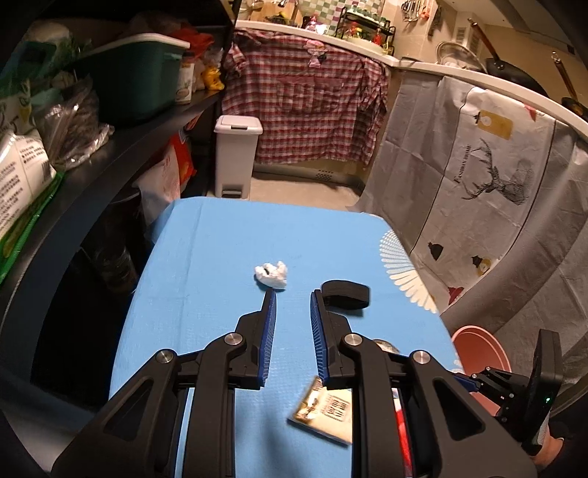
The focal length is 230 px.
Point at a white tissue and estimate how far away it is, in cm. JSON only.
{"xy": [272, 276], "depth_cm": 28.8}
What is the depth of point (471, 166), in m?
0.463
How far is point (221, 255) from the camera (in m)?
0.323
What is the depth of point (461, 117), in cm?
46.0
